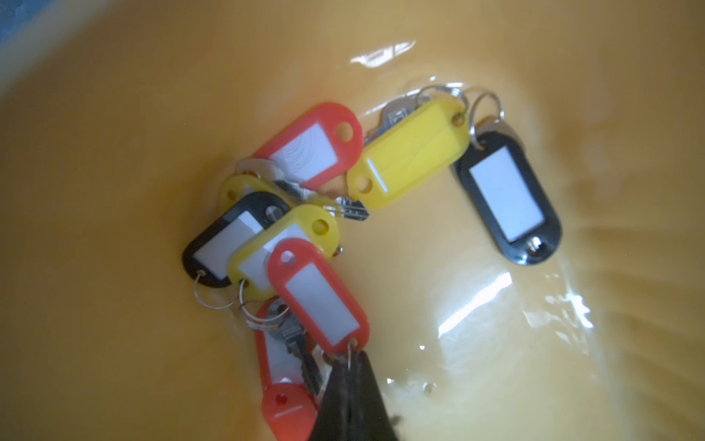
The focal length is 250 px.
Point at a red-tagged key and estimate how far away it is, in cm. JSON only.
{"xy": [304, 280], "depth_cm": 8.6}
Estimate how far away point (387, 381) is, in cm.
10.1
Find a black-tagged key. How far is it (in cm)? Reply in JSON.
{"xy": [253, 215], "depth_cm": 8.7}
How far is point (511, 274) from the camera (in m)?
0.094
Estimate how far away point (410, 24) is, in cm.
8.2
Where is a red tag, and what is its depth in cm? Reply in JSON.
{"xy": [290, 412], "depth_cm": 9.7}
